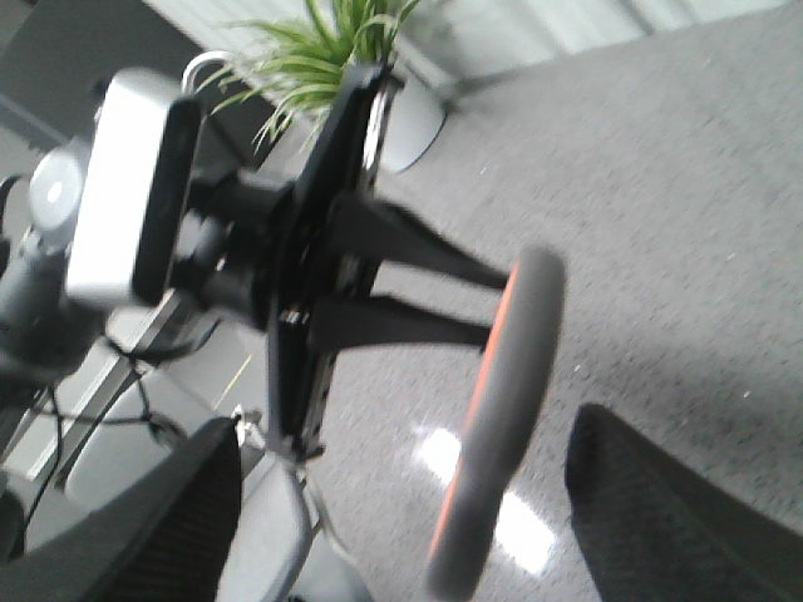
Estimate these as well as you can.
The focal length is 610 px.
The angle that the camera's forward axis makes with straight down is 65 deg.
